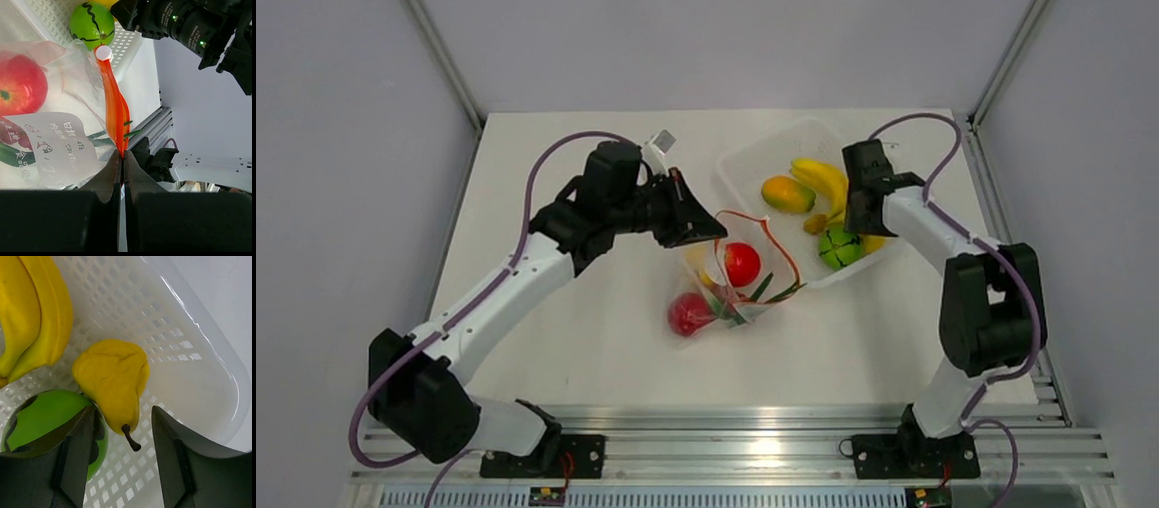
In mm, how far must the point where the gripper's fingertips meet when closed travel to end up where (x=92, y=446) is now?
34

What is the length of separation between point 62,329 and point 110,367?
4.3 cm

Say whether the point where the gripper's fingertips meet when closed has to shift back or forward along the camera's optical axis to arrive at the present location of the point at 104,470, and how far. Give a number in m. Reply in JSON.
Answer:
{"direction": "forward", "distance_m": 0.032}

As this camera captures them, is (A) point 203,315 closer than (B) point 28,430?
No

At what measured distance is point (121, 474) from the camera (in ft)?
0.55

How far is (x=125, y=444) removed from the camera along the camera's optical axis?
0.18m

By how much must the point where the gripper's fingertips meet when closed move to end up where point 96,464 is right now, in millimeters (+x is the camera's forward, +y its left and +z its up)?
(8, 20, -43)

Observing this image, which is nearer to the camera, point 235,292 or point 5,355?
point 5,355

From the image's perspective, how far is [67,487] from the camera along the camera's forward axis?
0.08m

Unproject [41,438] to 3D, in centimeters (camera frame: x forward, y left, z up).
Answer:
(8.9, 3.7, -2.5)

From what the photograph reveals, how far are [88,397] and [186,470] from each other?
0.11 metres

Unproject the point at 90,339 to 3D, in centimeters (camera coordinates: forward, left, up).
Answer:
(19.7, 3.3, 4.0)

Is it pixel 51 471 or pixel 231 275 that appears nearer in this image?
pixel 51 471

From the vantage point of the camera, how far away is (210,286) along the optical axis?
0.21 metres

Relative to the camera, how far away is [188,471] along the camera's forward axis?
0.07m

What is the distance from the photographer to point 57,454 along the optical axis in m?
0.07

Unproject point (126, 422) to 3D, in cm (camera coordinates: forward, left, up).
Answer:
(13.9, -0.1, -2.8)

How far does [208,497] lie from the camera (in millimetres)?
57

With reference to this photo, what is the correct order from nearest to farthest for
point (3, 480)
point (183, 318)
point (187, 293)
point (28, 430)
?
point (3, 480) < point (183, 318) < point (28, 430) < point (187, 293)

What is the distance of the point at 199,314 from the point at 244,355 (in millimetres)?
78

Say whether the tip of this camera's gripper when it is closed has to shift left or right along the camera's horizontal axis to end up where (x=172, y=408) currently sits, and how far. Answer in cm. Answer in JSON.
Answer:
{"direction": "right", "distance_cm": 4.0}

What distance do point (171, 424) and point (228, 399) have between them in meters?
0.05

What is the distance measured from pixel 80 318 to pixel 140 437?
0.394 feet

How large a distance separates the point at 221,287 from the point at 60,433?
219 mm

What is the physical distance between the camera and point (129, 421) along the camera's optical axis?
0.460 feet

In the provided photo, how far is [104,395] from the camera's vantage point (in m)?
0.14

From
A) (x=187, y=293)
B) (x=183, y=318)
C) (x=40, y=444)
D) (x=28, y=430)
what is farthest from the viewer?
(x=187, y=293)
